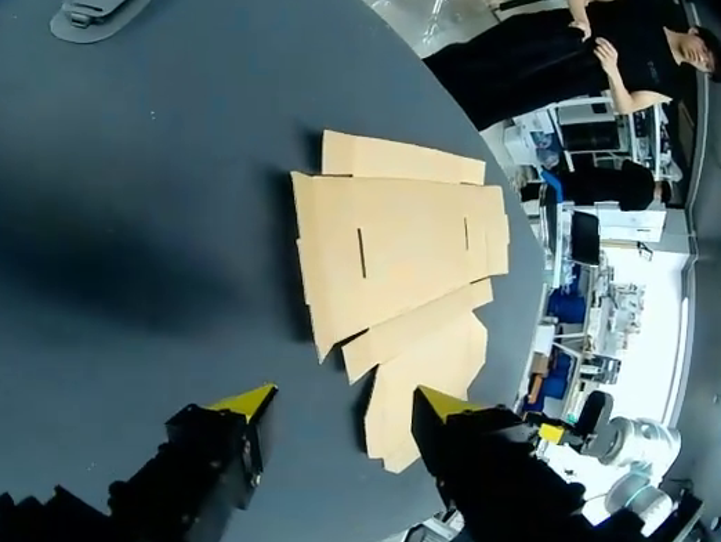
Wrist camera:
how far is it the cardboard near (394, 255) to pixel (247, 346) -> approximately 0.161 m
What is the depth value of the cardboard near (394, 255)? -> approximately 0.284 m
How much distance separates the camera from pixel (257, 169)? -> approximately 0.192 m
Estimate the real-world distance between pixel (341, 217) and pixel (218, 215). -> approximately 0.101 m
